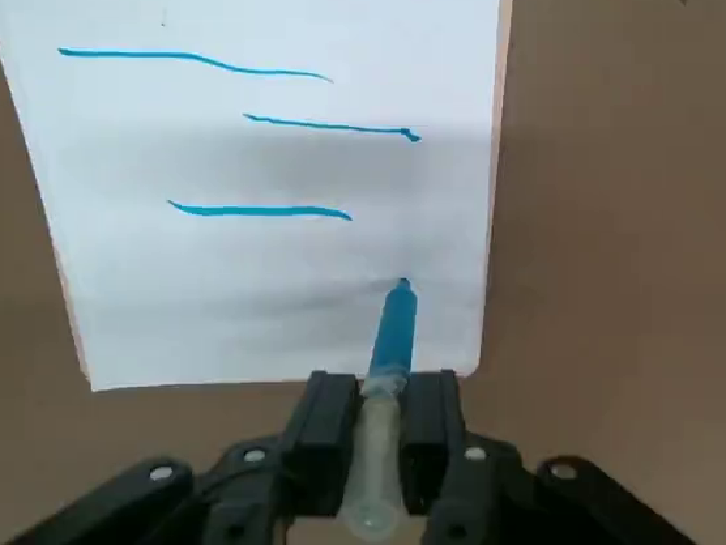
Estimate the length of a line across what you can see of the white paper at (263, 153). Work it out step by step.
Physical size ≈ 22.0 cm
Endpoints: (30, 153), (494, 153)
Size in pixels = 494 - 30 = 464 px
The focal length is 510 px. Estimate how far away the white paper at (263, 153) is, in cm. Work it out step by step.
Depth = focal length · physical size / size in pixels = 510 · 22.0 / 464 = 24.2 cm
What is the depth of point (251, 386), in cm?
29.0
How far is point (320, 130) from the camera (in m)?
0.241
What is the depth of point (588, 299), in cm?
29.3
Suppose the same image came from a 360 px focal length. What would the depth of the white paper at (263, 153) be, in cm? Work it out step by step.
Depth = focal length · physical size / size in pixels = 360 · 22.0 / 464 = 17.1 cm
